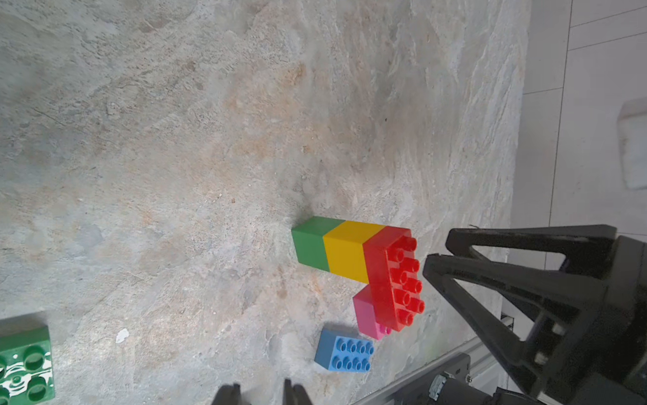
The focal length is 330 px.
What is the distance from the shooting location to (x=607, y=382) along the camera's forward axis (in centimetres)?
16.8

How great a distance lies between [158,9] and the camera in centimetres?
19.4

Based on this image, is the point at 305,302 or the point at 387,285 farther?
the point at 305,302

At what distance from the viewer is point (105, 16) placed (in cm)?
17.3

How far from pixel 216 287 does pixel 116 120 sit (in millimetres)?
129

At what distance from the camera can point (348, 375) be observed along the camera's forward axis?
36.7 cm

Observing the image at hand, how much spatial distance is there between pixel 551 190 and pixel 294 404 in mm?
775

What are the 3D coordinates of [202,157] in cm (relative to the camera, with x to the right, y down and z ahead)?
(-8.7, -2.9, 22.2)

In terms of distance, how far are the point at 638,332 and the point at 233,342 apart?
23.1 centimetres

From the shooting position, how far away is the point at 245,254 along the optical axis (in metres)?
0.26

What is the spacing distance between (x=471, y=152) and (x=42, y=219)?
0.55 m

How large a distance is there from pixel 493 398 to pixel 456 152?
0.30 m

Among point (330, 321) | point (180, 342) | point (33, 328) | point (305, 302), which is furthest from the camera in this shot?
point (330, 321)

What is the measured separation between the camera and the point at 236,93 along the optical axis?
9.43 inches

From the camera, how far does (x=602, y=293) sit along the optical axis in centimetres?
17.6

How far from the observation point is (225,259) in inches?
9.52

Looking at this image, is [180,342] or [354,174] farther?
[354,174]

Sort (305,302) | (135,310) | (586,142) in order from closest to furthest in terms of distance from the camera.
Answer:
(135,310)
(305,302)
(586,142)

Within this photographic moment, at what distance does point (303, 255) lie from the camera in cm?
29.2

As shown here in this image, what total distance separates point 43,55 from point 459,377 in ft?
2.05

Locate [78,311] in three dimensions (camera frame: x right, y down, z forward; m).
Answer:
(-0.145, 0.061, 0.170)

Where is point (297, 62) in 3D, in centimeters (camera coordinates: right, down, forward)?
(-2.5, -11.0, 28.2)

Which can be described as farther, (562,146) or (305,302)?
(562,146)
